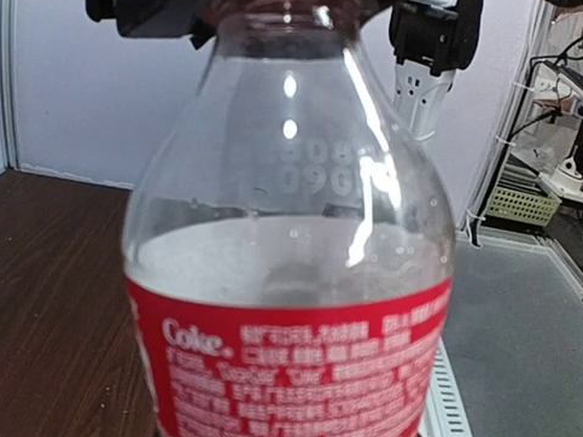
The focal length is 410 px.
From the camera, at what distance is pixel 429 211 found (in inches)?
2.39

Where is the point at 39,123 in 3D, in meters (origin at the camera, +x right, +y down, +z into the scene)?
(-0.531, -0.198, 0.725)

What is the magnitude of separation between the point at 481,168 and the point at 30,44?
0.944 m

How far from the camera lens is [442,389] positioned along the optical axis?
44.8 cm

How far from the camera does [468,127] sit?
71.6 centimetres

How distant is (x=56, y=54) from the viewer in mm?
657

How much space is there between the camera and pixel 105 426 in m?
0.334

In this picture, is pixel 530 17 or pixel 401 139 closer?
pixel 401 139

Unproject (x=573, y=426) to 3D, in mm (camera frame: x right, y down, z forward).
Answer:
(376, 278, 402)

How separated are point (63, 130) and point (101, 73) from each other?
158 millimetres

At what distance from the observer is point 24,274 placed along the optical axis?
0.480 m

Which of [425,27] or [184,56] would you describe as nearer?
[425,27]

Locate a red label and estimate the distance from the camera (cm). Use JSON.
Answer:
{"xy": [297, 391], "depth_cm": 5.1}

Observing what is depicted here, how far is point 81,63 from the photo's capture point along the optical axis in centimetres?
66.6

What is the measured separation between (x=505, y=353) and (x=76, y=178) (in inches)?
32.41

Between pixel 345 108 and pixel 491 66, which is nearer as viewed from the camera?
pixel 345 108

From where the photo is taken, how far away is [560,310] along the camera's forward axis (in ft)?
2.056

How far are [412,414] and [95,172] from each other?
0.839 meters
